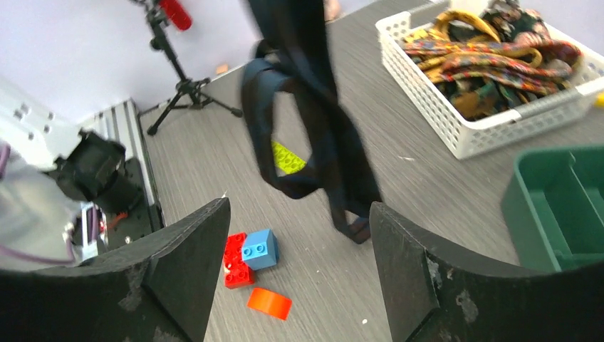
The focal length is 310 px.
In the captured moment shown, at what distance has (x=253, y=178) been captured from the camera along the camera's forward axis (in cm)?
50.8

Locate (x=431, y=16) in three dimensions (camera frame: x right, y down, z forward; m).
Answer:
(0.236, -0.287, 0.563)

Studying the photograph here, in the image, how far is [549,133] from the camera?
1.448ft

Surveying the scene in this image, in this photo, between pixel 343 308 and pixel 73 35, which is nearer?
pixel 343 308

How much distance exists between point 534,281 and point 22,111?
48.6 centimetres

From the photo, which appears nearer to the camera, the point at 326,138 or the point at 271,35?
the point at 271,35

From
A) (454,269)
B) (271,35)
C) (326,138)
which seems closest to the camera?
(454,269)

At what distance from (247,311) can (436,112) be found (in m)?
0.380

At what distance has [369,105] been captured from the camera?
553 mm

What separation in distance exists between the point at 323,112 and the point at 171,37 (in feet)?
2.062

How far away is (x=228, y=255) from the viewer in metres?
0.386

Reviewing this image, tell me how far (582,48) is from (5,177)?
1.032 metres

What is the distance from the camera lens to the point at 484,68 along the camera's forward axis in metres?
0.430

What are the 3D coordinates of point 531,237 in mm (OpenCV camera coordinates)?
(230, 66, 308)

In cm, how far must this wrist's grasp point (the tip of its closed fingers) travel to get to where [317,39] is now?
8.8

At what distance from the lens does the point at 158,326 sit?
79 millimetres

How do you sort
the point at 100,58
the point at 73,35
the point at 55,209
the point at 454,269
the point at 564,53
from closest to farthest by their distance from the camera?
1. the point at 454,269
2. the point at 564,53
3. the point at 55,209
4. the point at 73,35
5. the point at 100,58

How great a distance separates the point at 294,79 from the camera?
169 millimetres

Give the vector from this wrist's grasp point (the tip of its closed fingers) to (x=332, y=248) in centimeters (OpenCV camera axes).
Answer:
(4.2, 8.4, 25.9)

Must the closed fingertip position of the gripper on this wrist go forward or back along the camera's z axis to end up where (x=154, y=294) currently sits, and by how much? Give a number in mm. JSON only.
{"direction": "back", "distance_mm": 73}

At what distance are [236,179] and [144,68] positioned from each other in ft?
1.293

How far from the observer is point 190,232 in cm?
10.0

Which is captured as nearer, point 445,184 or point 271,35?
point 271,35

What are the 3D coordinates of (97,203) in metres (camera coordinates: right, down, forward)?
(-0.315, 0.048, 0.465)

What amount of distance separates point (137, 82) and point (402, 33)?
0.587 m

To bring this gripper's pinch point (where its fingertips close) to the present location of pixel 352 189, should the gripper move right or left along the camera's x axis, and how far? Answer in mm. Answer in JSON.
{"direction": "right", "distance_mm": 42}

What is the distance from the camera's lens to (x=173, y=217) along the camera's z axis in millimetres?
494
